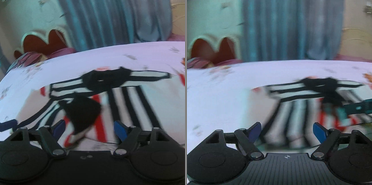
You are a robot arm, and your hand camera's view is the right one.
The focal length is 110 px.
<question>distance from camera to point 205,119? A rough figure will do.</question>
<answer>9 inches</answer>
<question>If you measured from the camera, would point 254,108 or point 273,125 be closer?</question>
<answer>Point 273,125</answer>
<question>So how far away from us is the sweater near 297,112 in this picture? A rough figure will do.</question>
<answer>10 inches</answer>
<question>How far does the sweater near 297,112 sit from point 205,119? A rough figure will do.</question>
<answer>10 inches</answer>
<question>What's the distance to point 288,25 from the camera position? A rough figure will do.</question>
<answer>50 inches</answer>
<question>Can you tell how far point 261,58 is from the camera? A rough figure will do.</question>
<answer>60 inches</answer>
